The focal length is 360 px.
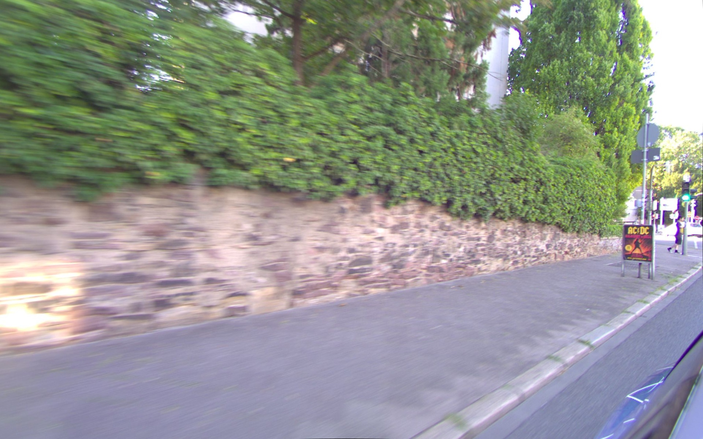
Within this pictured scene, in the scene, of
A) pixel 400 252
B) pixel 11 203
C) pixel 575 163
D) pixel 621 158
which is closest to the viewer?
pixel 11 203

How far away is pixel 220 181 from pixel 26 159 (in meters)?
1.67

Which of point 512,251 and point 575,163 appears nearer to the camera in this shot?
point 512,251

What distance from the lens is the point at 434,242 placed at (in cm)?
703

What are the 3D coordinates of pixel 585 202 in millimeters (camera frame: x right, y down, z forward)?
(7302, -392, 11130)

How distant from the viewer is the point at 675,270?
10.0 meters

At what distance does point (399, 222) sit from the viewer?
6377 millimetres

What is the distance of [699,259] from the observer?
1285 centimetres

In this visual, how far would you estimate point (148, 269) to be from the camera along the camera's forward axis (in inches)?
151

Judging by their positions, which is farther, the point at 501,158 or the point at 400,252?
the point at 501,158

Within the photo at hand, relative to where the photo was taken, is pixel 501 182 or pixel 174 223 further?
pixel 501 182

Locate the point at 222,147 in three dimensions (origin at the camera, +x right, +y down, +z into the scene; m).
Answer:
(-1.46, -0.76, 4.26)

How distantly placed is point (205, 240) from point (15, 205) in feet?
5.49

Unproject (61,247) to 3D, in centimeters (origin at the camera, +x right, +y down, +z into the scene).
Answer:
(-265, 29, 338)

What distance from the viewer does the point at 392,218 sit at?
630 cm

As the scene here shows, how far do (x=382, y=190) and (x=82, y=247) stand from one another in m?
4.09

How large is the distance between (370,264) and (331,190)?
4.94ft

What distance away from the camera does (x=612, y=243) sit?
14.1 metres

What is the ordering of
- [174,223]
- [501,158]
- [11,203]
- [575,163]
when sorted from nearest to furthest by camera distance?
[11,203] < [174,223] < [501,158] < [575,163]

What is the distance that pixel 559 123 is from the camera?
44.4 ft

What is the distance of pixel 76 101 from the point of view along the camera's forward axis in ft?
10.8

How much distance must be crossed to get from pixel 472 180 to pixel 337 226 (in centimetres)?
326

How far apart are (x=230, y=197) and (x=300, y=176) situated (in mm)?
941
